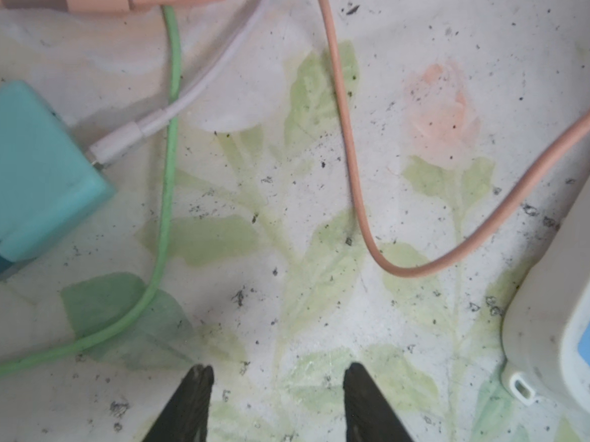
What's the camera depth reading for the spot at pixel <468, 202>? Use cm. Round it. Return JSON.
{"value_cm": 17}
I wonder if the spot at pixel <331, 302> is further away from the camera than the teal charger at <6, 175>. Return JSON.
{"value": true}
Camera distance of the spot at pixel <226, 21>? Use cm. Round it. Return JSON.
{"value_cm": 13}
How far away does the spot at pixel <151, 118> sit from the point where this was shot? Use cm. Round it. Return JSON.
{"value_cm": 11}
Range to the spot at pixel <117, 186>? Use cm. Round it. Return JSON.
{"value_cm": 12}
